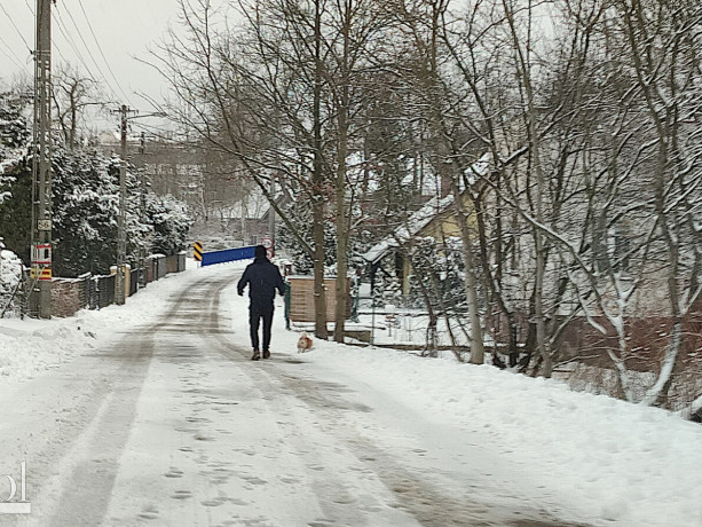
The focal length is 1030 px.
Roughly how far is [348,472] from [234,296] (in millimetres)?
50552

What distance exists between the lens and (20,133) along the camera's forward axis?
3597 centimetres

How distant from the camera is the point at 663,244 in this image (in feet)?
45.4

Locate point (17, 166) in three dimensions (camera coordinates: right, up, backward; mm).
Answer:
(-11221, 3260, -35087)

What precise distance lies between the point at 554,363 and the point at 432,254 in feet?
12.2

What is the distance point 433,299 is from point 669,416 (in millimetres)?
14129

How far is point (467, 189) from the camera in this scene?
610 inches

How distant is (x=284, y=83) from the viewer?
2231 centimetres

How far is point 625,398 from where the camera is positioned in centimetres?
1205

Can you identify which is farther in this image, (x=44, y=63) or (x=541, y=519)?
(x=44, y=63)

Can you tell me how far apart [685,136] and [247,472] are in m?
8.27

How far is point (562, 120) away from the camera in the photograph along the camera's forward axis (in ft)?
48.1

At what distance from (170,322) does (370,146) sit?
1698 centimetres

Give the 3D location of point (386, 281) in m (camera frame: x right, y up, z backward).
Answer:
(1.36, -0.68, -39.45)

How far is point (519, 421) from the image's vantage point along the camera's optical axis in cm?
949

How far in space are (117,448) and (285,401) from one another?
3344 millimetres

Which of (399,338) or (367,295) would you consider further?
(367,295)

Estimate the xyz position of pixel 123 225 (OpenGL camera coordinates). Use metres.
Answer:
(-10.38, 1.75, -47.35)

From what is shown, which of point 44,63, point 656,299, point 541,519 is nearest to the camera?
point 541,519

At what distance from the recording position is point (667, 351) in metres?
11.2

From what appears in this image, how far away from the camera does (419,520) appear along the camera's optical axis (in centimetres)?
589

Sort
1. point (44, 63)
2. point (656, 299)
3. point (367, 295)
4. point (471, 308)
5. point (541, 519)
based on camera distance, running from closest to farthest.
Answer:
point (541, 519)
point (656, 299)
point (471, 308)
point (44, 63)
point (367, 295)

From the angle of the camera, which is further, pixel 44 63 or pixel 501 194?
pixel 44 63
